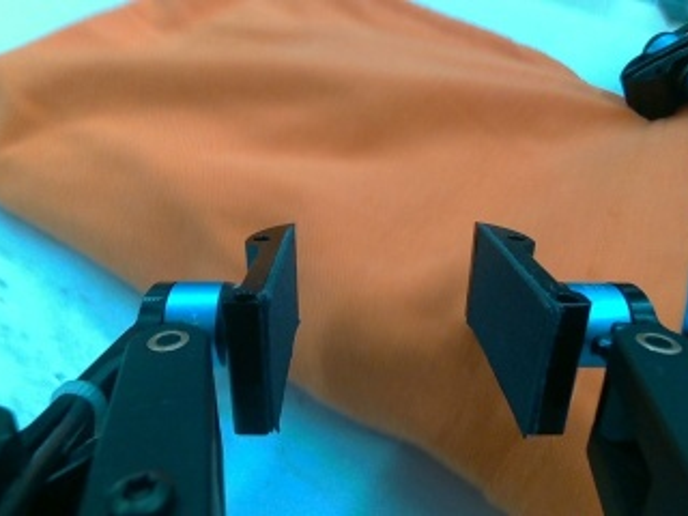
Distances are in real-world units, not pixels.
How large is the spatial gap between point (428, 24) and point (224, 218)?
0.16 meters

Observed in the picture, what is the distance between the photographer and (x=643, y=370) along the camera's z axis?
65 mm

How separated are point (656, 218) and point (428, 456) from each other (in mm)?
121

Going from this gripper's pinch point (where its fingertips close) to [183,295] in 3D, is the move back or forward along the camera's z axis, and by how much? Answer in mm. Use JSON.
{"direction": "back", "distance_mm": 30}

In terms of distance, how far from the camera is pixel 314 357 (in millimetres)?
126

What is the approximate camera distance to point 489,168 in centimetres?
18.6

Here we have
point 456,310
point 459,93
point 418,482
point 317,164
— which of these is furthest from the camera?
point 459,93

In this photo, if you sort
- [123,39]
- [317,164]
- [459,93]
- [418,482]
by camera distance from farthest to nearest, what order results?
[123,39] → [459,93] → [317,164] → [418,482]

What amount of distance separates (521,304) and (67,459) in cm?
7.5

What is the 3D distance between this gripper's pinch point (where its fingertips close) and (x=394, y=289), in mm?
24

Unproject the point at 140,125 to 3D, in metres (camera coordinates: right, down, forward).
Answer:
(-0.080, -0.052, 0.183)

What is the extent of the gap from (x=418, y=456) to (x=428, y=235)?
7.4cm

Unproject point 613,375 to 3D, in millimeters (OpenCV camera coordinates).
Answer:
(41, 18, 71)

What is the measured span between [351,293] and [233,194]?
0.06 m

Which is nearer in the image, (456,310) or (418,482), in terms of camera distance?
(418,482)

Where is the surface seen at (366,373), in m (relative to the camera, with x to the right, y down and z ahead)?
(0.006, 0.029, 0.119)

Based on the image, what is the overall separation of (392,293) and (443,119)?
0.320 ft

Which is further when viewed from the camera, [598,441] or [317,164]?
[317,164]

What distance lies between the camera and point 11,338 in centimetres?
14.2

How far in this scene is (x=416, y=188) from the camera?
0.18 metres

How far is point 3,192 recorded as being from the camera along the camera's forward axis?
0.17 m

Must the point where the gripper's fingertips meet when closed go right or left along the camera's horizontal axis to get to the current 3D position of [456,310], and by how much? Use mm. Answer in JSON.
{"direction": "right", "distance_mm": 22}

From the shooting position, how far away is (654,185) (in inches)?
6.88

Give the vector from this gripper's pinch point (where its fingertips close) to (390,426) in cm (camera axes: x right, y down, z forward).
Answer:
(0.1, 3.5, 0.1)

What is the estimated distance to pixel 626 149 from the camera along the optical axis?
18.9 centimetres

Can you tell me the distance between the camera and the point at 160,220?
15.7 centimetres
